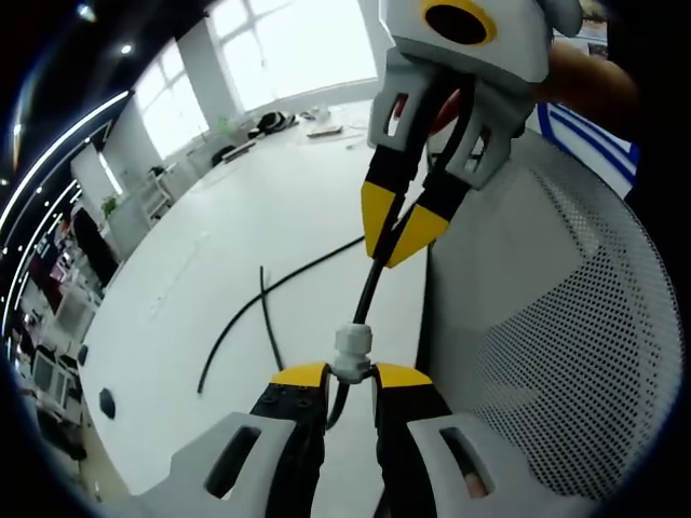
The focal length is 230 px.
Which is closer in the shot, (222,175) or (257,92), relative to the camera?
(222,175)

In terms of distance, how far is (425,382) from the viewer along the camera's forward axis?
0.080 m

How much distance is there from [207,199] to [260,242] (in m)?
0.517

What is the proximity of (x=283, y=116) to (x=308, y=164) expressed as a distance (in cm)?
80.2

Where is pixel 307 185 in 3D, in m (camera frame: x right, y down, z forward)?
(-0.117, -0.208, 0.600)

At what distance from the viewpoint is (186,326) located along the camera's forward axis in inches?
13.83

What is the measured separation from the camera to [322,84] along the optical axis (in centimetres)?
172.0

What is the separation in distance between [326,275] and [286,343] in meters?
0.126

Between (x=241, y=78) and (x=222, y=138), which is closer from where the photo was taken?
(x=222, y=138)

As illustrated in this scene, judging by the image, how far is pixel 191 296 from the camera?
0.405 metres

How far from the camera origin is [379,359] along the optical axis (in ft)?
0.846

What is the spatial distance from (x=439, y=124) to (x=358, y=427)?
0.982 ft

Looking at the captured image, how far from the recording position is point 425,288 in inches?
13.17

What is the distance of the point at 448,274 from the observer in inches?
11.46

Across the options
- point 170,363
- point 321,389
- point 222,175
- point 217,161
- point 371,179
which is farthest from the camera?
point 217,161

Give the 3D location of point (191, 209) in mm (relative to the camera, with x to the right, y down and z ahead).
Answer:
(-636, -204, 745)

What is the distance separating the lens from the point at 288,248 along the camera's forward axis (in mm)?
432
